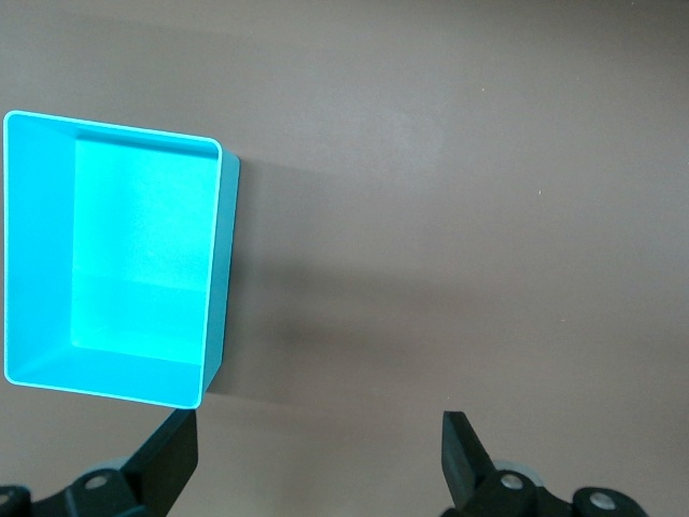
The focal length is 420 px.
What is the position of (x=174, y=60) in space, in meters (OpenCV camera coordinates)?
(-0.218, -0.255, 0.522)

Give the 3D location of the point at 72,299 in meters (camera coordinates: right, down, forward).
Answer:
(-0.385, 0.051, 0.578)

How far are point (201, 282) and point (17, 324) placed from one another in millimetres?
210

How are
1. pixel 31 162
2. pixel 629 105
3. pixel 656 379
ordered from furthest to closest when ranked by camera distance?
1. pixel 656 379
2. pixel 629 105
3. pixel 31 162

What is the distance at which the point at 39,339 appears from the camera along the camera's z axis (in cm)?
52.1

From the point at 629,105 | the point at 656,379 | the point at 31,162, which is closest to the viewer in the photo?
the point at 31,162

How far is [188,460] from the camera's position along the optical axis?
5.67 inches

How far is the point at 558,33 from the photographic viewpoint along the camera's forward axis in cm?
50.1

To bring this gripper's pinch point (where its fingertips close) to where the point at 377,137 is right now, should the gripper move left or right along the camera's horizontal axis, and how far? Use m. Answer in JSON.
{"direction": "right", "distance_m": 0.048}

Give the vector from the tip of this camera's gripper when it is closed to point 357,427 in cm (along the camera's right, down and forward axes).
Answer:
(2.5, 17.6, 44.0)

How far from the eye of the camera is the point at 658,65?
1.650 feet

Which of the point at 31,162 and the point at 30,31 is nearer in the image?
the point at 31,162

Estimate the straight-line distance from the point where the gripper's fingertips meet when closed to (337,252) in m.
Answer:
0.402

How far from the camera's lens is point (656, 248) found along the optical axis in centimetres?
54.2

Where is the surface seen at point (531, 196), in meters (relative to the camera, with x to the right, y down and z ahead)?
(0.237, -0.086, 0.536)

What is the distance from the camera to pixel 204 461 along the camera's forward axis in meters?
0.624

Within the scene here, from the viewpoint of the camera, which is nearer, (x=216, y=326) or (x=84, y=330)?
(x=216, y=326)

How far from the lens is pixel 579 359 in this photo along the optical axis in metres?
0.574

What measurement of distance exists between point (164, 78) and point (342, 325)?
39.7 cm

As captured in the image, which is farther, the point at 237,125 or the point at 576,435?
the point at 576,435

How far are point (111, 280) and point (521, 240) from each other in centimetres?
55.9

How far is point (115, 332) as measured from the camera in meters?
0.586

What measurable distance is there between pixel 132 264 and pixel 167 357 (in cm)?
13.9

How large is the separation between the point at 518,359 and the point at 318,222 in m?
0.334

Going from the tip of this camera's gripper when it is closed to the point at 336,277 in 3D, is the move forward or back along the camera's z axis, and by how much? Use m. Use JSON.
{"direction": "forward", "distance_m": 0.401}

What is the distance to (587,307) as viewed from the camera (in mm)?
560

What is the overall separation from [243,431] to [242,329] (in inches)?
6.24
